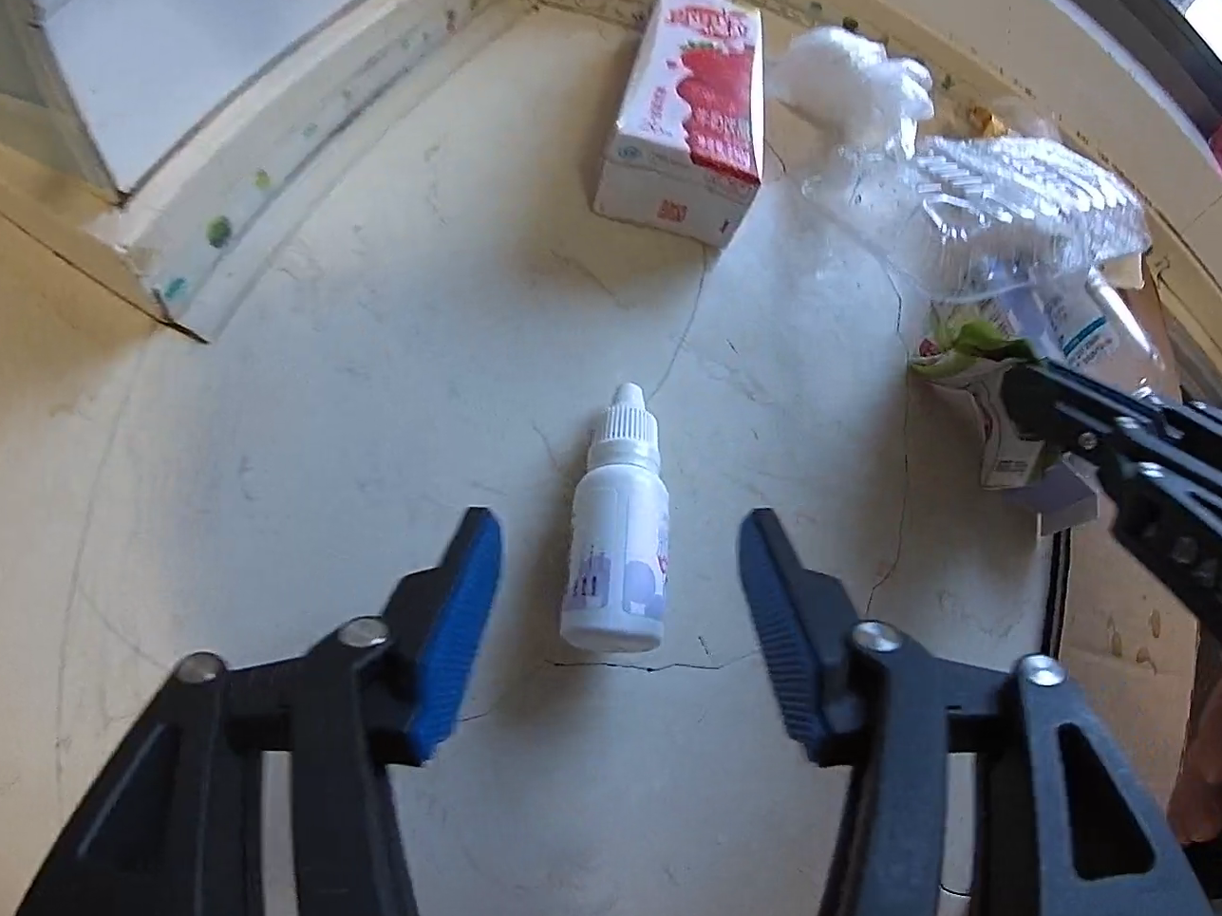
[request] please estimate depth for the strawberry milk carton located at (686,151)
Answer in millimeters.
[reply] About 174 millimeters.
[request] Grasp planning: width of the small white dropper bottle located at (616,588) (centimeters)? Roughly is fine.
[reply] About 2 centimeters.
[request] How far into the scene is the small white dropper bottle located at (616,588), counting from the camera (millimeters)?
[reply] About 122 millimeters.
